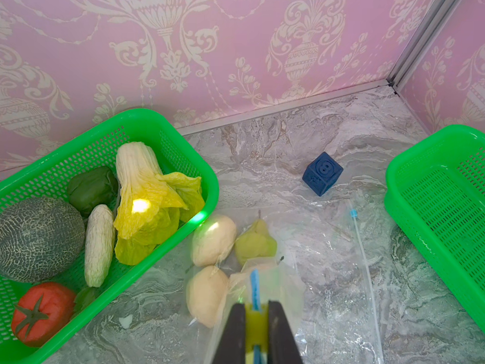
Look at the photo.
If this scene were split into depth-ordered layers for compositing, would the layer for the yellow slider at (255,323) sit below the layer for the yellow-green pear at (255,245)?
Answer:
no
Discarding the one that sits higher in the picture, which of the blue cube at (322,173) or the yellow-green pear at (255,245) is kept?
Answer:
the yellow-green pear
